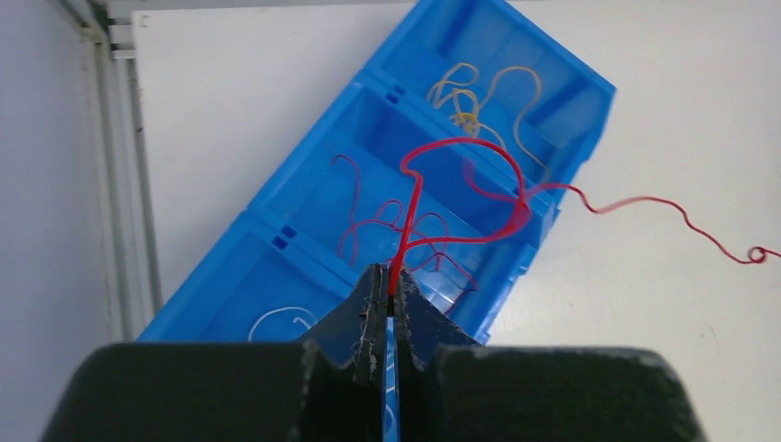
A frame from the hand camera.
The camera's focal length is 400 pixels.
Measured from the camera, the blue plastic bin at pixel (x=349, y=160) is 426 mm away.
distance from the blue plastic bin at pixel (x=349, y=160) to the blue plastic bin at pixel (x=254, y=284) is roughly 159 mm
